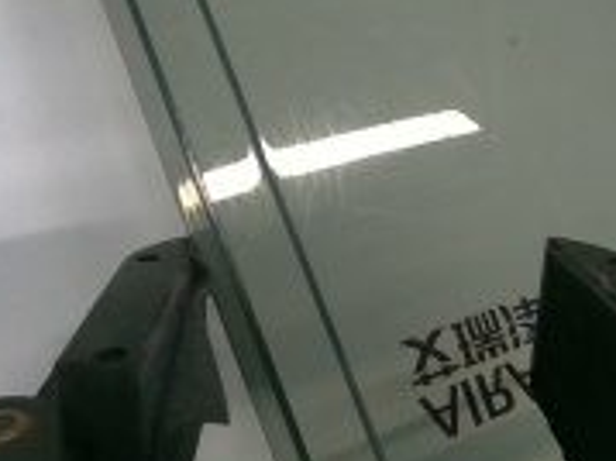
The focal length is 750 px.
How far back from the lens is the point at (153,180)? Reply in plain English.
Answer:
It's 10.9 centimeters away.
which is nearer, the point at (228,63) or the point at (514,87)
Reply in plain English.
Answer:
The point at (228,63) is the nearer one.
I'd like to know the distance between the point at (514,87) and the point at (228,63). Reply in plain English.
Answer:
About 5.6 centimeters.
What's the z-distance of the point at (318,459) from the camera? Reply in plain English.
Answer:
Somewhere near 10.1 centimeters.
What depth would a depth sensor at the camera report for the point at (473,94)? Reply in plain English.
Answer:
13.9 centimeters from the camera.
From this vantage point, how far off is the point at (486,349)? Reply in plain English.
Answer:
Close to 11.9 centimeters.
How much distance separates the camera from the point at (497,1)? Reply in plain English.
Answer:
I'd estimate 14.5 centimeters.
